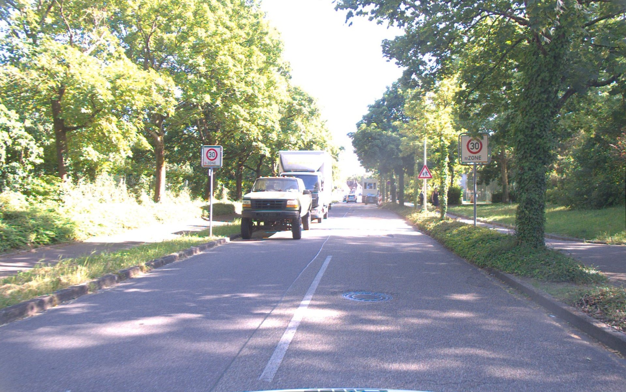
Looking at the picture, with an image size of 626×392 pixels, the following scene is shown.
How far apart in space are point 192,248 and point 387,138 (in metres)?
32.6

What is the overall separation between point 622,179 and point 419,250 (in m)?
14.4

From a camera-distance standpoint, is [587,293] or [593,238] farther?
[593,238]

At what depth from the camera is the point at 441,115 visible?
22.6 m

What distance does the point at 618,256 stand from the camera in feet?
40.9

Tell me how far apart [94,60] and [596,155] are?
21.6 meters

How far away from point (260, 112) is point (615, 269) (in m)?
15.8

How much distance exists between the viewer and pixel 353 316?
259 inches

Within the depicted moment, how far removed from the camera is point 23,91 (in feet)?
47.6

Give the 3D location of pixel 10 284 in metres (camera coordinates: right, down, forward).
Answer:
(-4.76, 1.35, 8.13)

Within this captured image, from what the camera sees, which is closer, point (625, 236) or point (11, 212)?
point (11, 212)

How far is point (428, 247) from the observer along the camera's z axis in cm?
1571

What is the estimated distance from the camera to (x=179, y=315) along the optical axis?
21.9 feet

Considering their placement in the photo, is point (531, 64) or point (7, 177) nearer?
point (531, 64)

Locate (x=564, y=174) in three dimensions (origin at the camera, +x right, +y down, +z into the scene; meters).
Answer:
(13.27, -0.95, 28.35)

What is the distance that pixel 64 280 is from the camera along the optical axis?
8.21 meters

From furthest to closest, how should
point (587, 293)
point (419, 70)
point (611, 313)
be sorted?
point (419, 70) > point (587, 293) > point (611, 313)

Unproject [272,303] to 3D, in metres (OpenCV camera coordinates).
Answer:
(-0.64, 1.46, 7.33)

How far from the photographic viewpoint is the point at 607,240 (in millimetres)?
15572

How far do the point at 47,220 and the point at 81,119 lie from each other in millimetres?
3695

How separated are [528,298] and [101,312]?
20.9 ft

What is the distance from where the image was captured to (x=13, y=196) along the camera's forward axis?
1469 cm

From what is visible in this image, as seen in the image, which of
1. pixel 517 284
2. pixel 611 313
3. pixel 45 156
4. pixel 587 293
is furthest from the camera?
pixel 45 156
